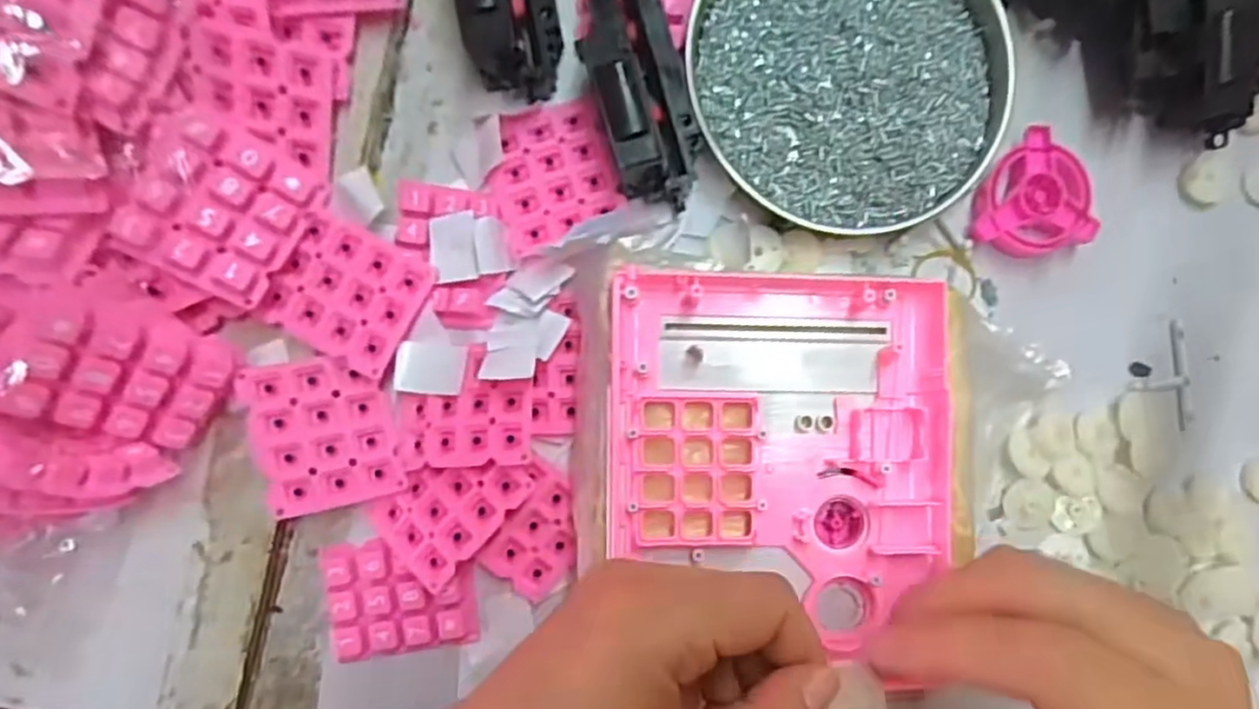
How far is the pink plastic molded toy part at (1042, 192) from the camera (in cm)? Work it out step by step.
Edge pixels: (1033, 125), (1033, 257)
Actual size ≈ 6.0 cm
Size in the image = 257 - 125 = 132 px
Focal length ≈ 680 px
Depth = focal length · actual size / size in the image = 680 · 6.0 / 132 = 30.9 cm
